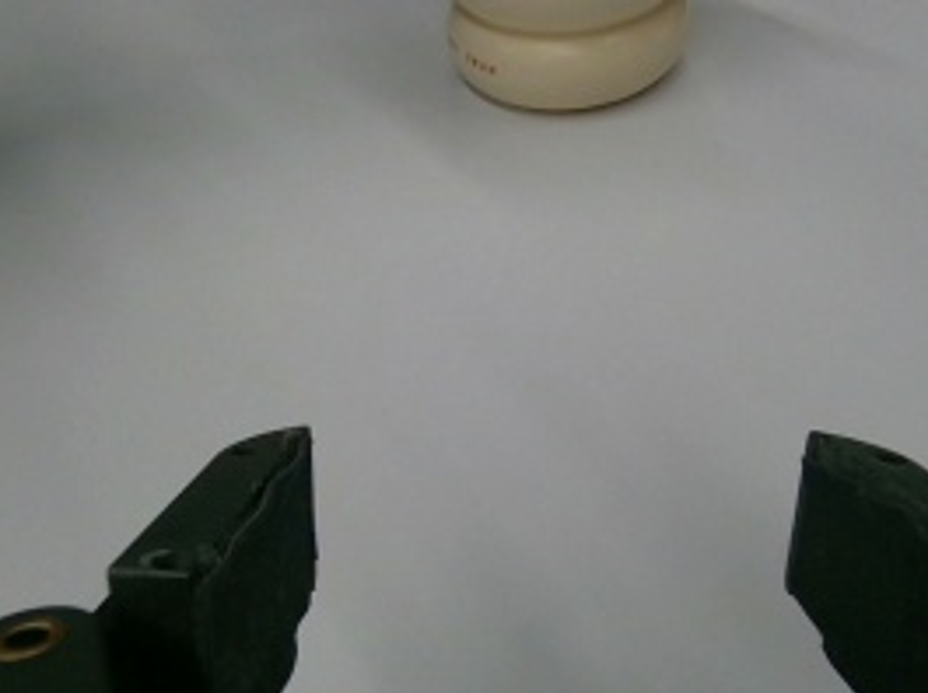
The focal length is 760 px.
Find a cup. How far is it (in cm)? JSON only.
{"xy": [572, 43], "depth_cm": 29.0}
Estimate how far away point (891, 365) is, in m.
0.222
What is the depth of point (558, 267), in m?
0.261
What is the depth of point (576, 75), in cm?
29.7
